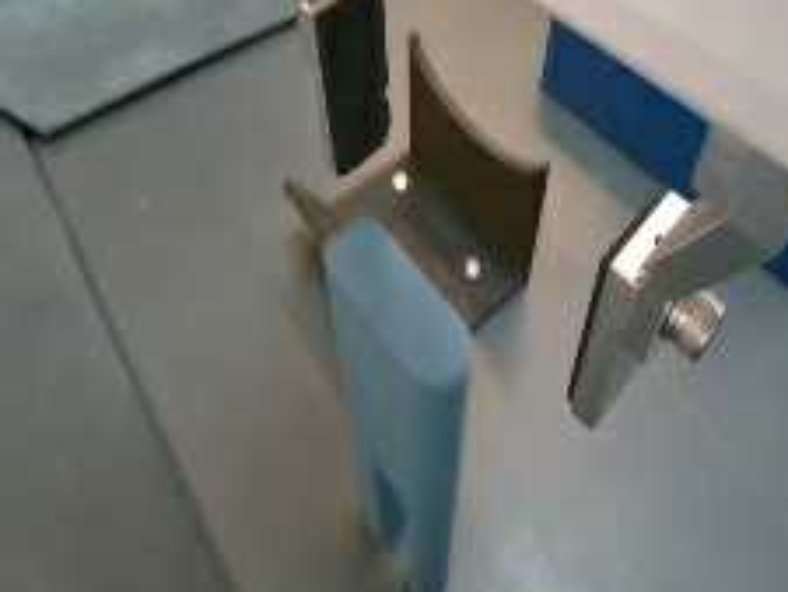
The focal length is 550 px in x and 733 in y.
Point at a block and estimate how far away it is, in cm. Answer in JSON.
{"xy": [404, 348], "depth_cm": 14.9}
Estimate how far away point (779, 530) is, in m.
0.289
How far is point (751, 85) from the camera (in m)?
0.067
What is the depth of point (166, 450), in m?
0.299
